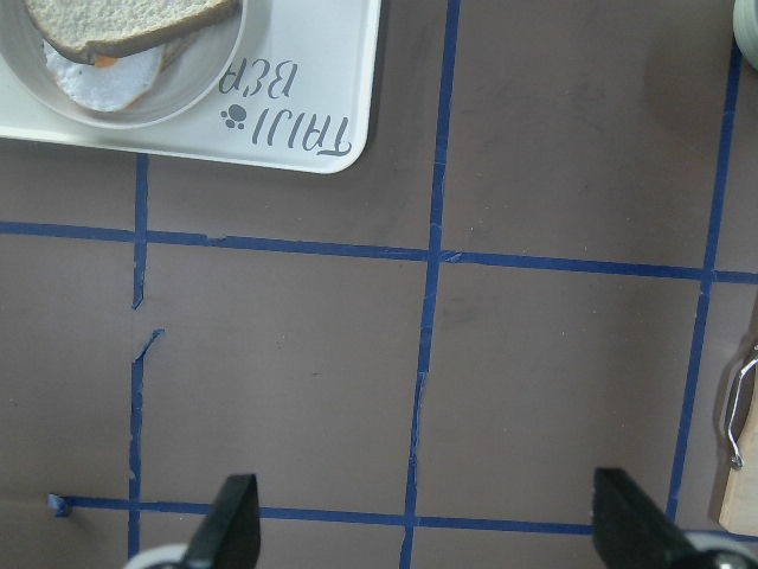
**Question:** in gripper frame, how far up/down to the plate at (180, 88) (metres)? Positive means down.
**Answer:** -0.183

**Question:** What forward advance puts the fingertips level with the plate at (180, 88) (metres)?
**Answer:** 0.304

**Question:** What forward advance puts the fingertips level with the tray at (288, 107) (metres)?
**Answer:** 0.306

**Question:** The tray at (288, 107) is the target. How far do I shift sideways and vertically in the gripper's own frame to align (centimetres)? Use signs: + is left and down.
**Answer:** (+8.8, -16.8)

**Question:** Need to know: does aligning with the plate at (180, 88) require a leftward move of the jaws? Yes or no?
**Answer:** Yes

